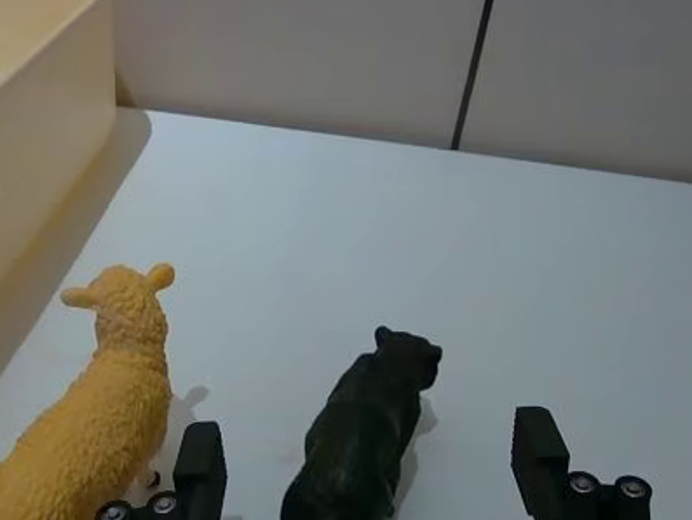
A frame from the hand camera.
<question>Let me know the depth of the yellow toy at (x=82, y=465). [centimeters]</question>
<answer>Approx. 16.9 cm</answer>
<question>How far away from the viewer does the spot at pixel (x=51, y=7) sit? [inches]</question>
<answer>Approx. 13.4 in</answer>
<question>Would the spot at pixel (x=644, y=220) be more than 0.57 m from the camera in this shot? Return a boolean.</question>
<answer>False</answer>
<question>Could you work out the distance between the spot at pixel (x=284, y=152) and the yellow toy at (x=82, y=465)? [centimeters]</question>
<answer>Approx. 22.2 cm</answer>
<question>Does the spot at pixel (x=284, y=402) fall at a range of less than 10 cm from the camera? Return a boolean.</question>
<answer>False</answer>
